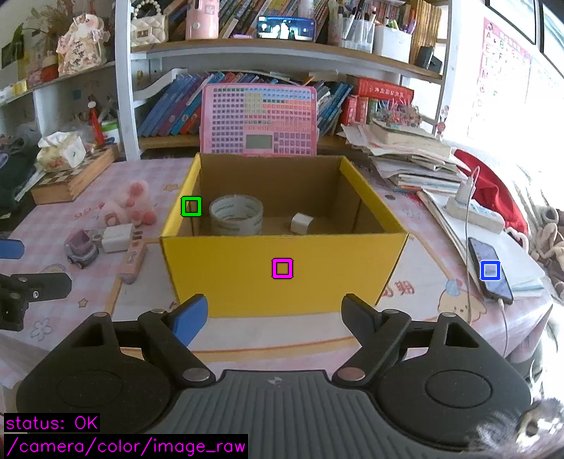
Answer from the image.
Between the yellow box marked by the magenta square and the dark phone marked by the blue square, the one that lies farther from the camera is the dark phone.
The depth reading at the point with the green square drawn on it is 32.9 cm.
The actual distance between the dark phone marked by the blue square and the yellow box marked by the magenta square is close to 38.8 cm.
